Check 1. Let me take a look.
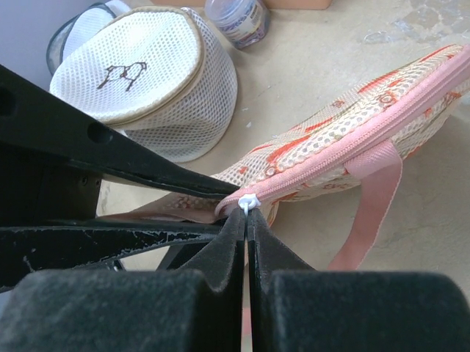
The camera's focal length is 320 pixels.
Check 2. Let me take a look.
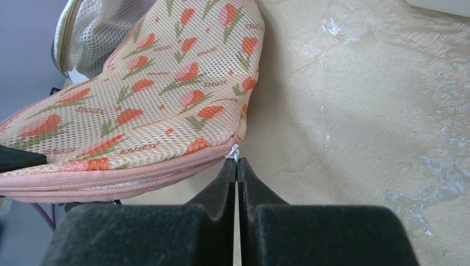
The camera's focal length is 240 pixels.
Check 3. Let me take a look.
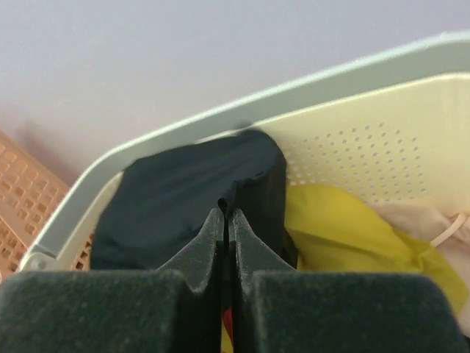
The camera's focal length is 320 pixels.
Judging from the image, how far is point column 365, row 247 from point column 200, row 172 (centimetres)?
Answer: 13.6 centimeters.
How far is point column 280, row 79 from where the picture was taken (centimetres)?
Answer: 33.9 centimeters.
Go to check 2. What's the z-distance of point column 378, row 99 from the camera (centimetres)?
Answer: 19.6 centimeters.
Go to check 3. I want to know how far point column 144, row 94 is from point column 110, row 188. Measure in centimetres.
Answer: 13.7 centimeters.
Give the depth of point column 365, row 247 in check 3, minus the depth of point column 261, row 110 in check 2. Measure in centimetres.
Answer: -3.5 centimeters.
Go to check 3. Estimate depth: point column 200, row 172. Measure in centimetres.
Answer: 25.8 centimeters.
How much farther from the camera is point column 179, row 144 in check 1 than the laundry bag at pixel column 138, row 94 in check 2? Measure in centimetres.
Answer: 13.4 centimeters.
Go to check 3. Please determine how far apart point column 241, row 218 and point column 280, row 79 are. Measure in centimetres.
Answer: 24.8 centimeters.
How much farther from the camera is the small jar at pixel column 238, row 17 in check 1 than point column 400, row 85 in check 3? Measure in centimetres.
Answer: 12.4 centimeters.
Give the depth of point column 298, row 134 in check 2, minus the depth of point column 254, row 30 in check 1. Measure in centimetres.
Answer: -13.0 centimeters.
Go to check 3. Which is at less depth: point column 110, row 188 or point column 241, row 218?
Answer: Point column 241, row 218.
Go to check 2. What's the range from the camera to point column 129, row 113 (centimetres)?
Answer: 19.3 centimeters.
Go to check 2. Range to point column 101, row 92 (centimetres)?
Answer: 21.5 centimeters.
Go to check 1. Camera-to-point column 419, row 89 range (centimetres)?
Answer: 12.3 centimeters.
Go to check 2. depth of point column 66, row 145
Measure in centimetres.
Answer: 15.8 centimeters.
